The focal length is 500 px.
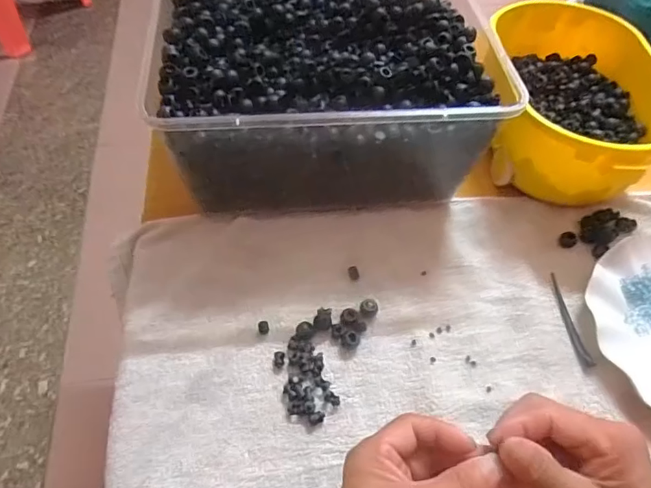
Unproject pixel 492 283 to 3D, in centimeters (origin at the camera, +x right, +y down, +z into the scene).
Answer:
(15.3, 3.6, 45.4)

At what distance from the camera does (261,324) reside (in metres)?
0.411

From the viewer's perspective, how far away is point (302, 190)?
0.459 meters

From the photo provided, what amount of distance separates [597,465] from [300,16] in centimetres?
45.1

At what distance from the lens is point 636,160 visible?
0.427 m

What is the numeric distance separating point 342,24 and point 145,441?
1.357ft

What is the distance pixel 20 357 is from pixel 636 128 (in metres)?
1.016

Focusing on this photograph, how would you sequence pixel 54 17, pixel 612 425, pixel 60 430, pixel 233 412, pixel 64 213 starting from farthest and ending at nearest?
pixel 54 17 → pixel 64 213 → pixel 60 430 → pixel 233 412 → pixel 612 425

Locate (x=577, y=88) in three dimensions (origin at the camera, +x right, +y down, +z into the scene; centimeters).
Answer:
(27.7, -17.1, 54.4)

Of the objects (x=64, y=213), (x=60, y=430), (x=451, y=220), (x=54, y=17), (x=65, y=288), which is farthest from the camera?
(x=54, y=17)

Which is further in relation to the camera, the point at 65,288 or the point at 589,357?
the point at 65,288

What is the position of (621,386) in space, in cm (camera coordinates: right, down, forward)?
(23.2, 11.2, 38.8)

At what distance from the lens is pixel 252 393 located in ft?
1.268

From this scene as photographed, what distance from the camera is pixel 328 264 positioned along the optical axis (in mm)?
459

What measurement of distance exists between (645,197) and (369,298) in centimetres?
32.7

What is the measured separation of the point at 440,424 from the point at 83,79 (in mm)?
1417

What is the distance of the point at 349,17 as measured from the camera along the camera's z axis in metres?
0.497

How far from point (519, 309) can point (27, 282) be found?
3.157ft

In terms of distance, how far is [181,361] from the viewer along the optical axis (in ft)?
1.304

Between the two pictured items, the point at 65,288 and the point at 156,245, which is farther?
the point at 65,288

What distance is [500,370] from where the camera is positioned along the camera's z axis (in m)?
0.410

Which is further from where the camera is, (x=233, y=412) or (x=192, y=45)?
(x=192, y=45)

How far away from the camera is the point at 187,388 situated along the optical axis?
0.385 meters
